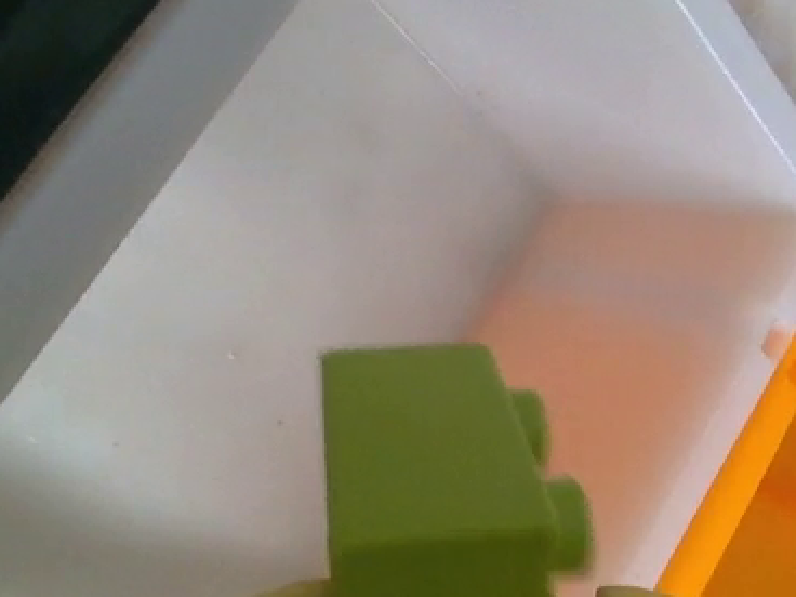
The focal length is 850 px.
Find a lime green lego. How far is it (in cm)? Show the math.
Pixel: (448, 539)
Opposite edges: (331, 591), (547, 582)
Span in the image = √((547 − 331)² + (591 − 582)²) = 216 px
Actual span ≈ 1.9 cm
Depth = focal length × actual span ÷ span in the image = 850 × 1.9 ÷ 216 = 7.5 cm
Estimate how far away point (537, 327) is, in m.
0.20
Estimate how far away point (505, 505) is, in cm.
7.5
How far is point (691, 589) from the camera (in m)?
0.16
